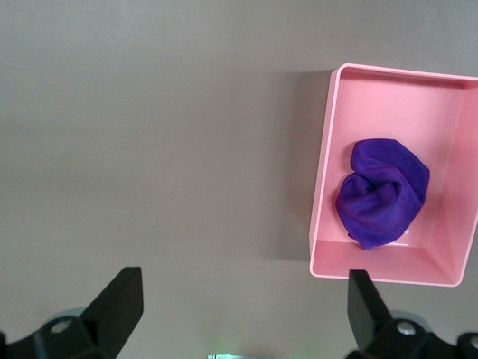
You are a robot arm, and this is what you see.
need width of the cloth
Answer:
13.7 centimeters
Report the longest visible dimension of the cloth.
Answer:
19.6 centimeters
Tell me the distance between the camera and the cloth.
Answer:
55.7 centimeters
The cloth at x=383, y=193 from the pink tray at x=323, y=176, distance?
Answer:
12.5 centimeters
